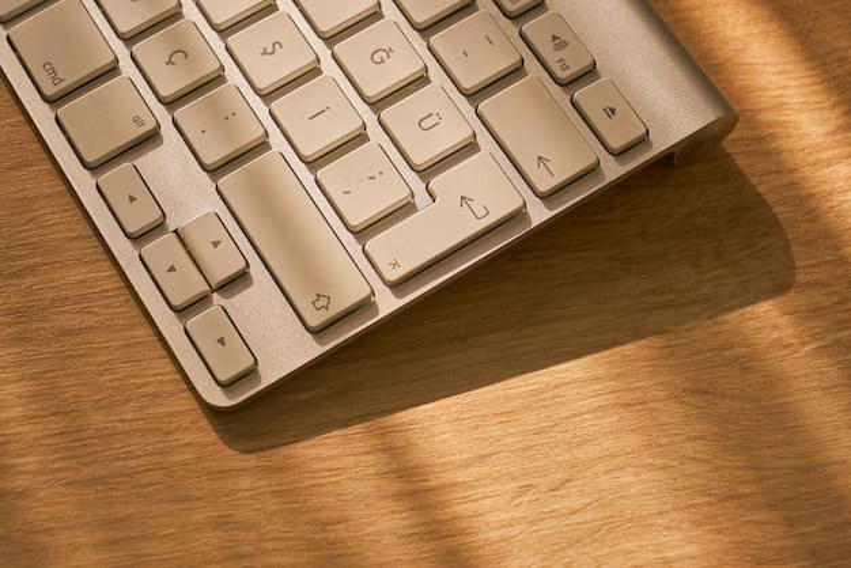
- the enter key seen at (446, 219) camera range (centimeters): 38
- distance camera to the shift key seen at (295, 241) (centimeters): 38
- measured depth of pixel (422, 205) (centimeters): 39
